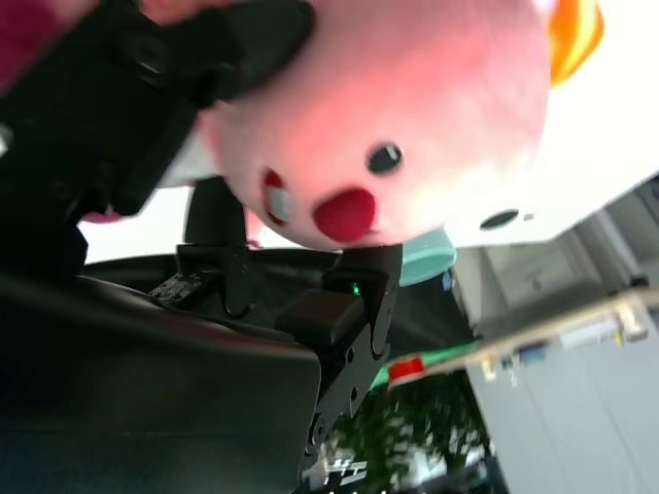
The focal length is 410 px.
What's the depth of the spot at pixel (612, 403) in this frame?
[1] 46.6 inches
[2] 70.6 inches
[2]
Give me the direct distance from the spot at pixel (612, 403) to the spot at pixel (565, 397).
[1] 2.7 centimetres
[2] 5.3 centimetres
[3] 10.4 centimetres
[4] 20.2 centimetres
[4]
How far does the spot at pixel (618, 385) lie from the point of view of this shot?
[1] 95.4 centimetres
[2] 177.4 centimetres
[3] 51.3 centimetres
[2]
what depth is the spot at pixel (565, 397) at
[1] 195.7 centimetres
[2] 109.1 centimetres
[1]
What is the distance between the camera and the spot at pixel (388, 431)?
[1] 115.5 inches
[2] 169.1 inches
[2]
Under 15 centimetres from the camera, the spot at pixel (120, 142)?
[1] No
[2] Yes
[2]
